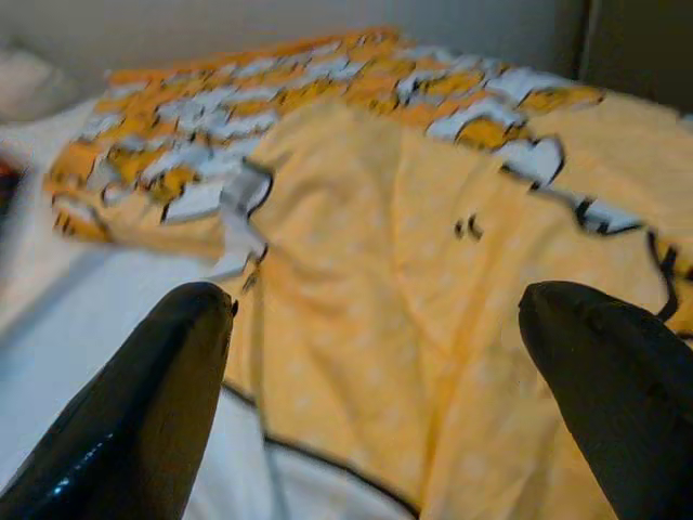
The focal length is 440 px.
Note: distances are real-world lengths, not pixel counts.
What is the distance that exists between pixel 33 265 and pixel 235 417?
1.095 feet

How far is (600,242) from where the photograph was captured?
0.264 metres

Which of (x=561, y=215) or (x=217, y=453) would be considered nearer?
(x=217, y=453)

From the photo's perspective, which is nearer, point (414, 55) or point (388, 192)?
point (388, 192)

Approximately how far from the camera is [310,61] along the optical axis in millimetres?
1009

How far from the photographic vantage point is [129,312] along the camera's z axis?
36.4cm

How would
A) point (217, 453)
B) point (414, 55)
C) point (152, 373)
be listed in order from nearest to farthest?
point (152, 373)
point (217, 453)
point (414, 55)

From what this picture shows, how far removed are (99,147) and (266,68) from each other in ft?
1.471

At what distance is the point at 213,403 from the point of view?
0.092m

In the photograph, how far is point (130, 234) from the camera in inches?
17.27

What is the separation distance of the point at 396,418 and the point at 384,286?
0.094 meters

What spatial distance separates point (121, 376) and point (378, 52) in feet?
3.387

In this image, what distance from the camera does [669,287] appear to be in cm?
24.0

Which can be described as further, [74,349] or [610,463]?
[74,349]

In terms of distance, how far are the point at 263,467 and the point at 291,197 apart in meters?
0.195

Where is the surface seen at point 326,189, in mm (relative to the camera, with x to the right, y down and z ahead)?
(-15, -53, 345)

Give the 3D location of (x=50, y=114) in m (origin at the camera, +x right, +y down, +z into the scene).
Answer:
(-0.655, -0.317, 0.973)

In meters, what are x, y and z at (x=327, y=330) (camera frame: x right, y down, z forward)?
(-0.012, 0.048, 0.288)

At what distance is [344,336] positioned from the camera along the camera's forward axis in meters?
0.281

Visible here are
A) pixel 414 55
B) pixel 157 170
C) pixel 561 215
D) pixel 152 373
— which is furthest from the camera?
pixel 414 55

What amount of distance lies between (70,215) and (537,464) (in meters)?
0.493

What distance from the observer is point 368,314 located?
0.287 m

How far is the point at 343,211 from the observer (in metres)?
0.339
